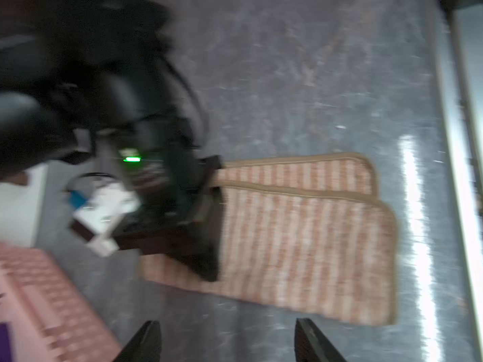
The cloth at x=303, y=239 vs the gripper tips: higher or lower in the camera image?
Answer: higher
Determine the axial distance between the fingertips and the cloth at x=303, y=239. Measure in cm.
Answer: 11.4 centimeters
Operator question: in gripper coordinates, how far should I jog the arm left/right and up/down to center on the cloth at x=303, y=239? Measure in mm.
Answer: right by 71 millimeters, down by 39 millimeters
